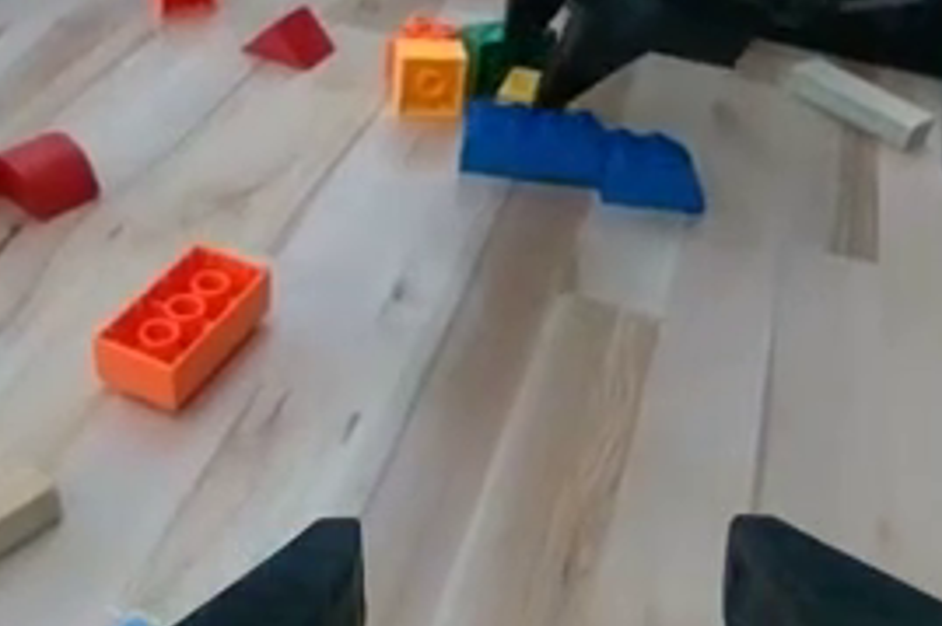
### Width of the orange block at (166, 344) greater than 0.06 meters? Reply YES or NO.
NO.

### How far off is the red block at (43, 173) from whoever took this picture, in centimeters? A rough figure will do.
46 centimeters.

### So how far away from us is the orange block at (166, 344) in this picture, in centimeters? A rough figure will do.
38 centimeters.

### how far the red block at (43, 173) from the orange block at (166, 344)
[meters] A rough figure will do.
0.13 meters.

